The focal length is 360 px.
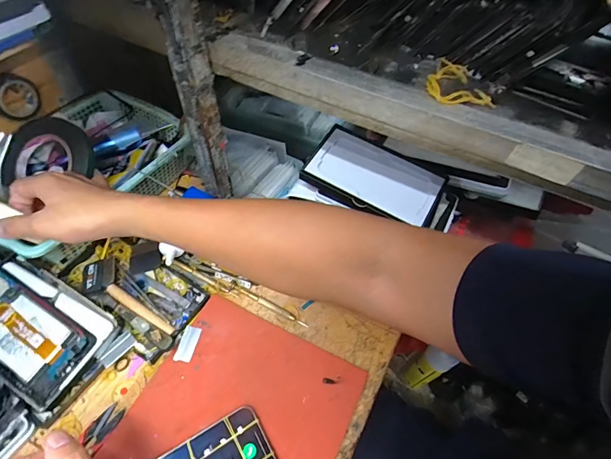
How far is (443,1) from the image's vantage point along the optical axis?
29.3 cm

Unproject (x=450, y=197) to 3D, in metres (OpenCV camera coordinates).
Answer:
(0.197, -0.043, 0.487)

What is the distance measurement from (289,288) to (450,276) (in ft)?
0.46

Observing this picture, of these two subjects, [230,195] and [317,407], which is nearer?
[317,407]

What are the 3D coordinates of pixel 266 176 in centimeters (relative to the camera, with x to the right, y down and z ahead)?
(-7.7, -10.4, 69.9)

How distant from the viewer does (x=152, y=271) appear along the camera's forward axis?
449 mm

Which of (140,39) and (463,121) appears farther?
(140,39)

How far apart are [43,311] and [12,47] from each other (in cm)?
29.2

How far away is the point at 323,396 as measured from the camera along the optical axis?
1.226 feet

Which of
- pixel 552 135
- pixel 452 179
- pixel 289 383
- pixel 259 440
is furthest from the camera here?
pixel 452 179

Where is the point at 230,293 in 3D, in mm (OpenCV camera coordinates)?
(-93, 79, 443)

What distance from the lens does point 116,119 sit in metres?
0.55

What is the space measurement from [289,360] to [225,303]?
0.346ft

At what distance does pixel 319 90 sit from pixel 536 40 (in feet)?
0.58

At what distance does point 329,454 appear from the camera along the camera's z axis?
346 millimetres

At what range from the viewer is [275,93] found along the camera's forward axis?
0.37 m

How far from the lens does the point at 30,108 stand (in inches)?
18.53

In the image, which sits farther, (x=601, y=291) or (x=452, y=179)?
(x=452, y=179)

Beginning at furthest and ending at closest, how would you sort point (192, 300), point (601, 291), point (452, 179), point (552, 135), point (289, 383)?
point (452, 179)
point (192, 300)
point (289, 383)
point (552, 135)
point (601, 291)

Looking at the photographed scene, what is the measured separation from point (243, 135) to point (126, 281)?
0.42 metres

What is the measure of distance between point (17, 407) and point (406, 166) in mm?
505

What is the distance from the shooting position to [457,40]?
1.021 feet

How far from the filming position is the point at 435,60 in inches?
12.93
